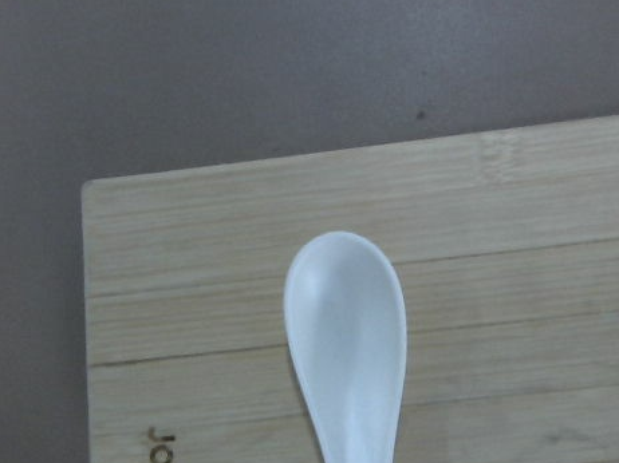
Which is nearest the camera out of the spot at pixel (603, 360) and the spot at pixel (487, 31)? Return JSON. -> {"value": "spot at pixel (603, 360)"}
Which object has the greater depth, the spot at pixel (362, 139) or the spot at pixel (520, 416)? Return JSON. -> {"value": "spot at pixel (362, 139)"}
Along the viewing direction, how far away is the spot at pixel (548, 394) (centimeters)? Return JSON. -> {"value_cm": 18.9}
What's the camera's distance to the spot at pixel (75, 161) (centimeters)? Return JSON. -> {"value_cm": 23.7}
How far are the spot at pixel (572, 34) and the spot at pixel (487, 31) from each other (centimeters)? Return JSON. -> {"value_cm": 3.1}
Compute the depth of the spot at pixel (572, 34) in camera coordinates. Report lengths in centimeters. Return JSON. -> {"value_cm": 22.3}
